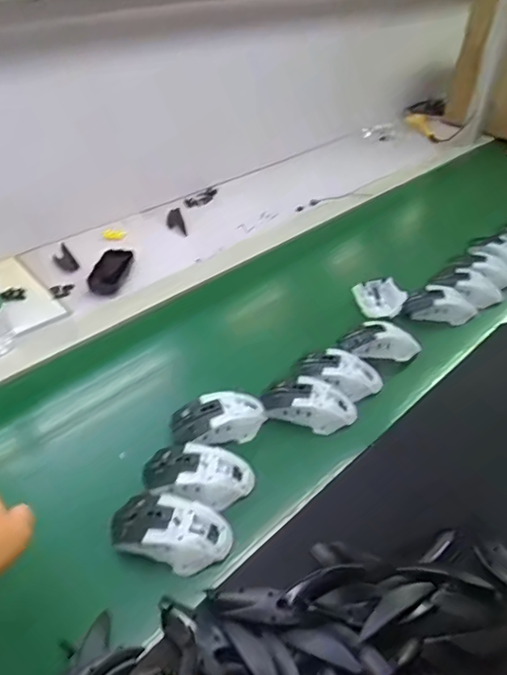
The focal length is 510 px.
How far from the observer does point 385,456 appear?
27.54 inches

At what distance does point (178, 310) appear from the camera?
252.8cm

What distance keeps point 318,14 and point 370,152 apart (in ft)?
1.300

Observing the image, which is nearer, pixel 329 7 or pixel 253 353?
pixel 329 7

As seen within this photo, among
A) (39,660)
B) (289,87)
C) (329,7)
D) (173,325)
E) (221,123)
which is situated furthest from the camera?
(173,325)

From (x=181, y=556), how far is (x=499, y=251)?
0.804 m

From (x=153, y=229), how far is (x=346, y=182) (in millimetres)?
822

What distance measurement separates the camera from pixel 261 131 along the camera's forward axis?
5.828 feet

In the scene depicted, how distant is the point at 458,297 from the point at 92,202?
1912 mm

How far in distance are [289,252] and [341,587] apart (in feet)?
5.991

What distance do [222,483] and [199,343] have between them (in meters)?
2.144

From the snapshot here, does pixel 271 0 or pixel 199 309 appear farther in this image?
pixel 199 309

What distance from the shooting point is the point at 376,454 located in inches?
27.63

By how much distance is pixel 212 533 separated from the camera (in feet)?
1.650

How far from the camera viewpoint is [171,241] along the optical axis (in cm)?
110.5

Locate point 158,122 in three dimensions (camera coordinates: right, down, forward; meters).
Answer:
(-0.357, -0.805, 1.932)

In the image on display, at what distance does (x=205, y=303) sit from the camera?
2.498m

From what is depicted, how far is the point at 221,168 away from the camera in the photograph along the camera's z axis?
1.966 m

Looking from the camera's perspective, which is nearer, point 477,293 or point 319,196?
point 477,293

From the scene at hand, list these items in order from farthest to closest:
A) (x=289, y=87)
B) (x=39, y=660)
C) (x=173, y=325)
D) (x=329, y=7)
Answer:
(x=173, y=325) > (x=289, y=87) > (x=329, y=7) > (x=39, y=660)

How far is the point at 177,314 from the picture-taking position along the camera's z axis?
8.356 feet

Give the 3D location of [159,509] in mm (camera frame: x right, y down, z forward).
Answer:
(-91, 167, 492)

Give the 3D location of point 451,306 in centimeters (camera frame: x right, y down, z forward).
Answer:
(31.3, -4.8, 79.9)
